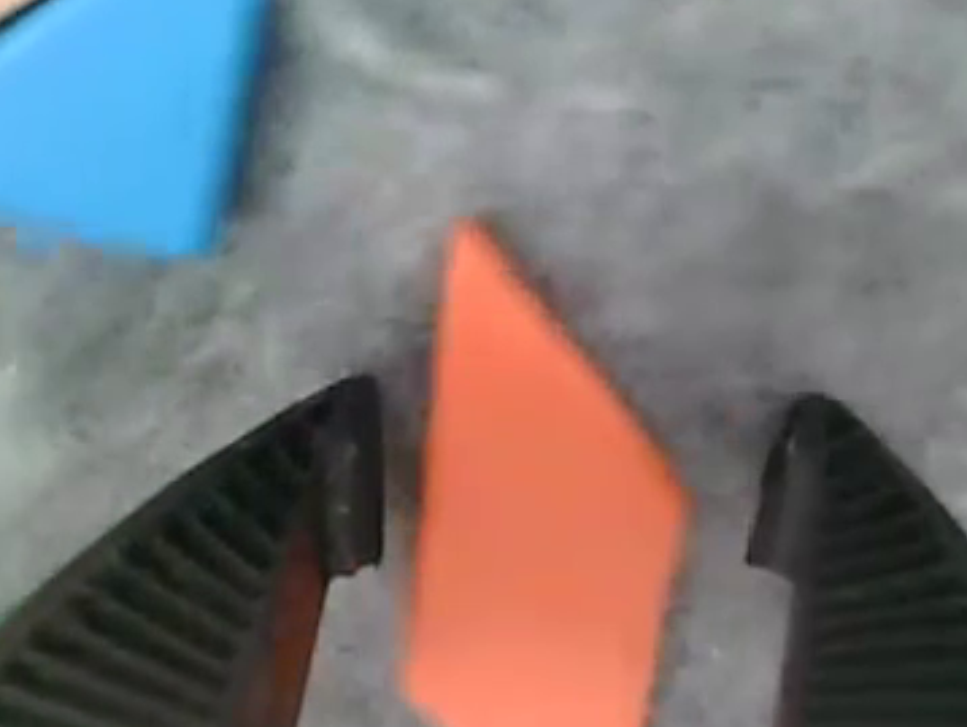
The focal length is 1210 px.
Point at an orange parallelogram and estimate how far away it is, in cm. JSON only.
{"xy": [538, 539], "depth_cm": 12.1}
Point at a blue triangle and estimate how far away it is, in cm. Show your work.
Position in the image: (85, 106)
Opposite edges: (26, 9), (186, 253)
Size in the image = √((186 - 26)² + (253 - 9)²) = 292 px
Physical size ≈ 2.4 cm
Depth = focal length × physical size / size in the image = 1210 × 2.4 / 292 = 9.9 cm
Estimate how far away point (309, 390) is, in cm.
12.0
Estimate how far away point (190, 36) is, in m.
0.099
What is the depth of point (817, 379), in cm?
12.3
